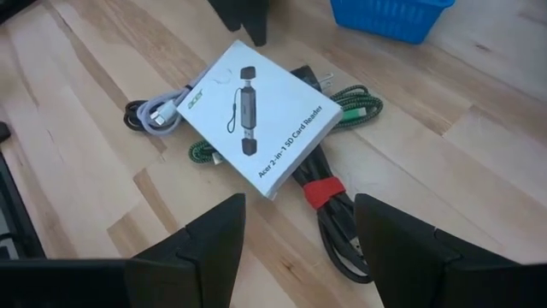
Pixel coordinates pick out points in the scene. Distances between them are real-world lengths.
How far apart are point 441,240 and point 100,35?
17.27 inches

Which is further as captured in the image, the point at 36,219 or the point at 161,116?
the point at 36,219

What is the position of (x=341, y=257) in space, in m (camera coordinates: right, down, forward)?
(0.049, 0.075, 0.203)

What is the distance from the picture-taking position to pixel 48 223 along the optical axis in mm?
261

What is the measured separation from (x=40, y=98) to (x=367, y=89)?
377 millimetres

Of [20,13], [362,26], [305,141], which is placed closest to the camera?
[305,141]

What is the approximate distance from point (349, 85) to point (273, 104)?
0.310 ft

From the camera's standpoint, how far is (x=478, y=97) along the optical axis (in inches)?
9.44

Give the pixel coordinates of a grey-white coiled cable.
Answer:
(154, 115)

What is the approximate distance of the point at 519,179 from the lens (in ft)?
0.683

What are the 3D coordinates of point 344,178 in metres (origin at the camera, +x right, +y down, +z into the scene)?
(0.058, 0.019, 0.232)

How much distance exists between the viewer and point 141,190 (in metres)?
0.259

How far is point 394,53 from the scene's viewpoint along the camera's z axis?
27.3cm

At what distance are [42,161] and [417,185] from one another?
0.369m

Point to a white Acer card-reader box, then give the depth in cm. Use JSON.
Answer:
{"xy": [255, 115], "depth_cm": 21.6}

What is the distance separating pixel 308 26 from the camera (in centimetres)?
30.7

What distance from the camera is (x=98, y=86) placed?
325 mm

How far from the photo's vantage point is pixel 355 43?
287mm

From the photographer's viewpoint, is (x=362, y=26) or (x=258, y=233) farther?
(x=362, y=26)

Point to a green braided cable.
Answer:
(357, 109)
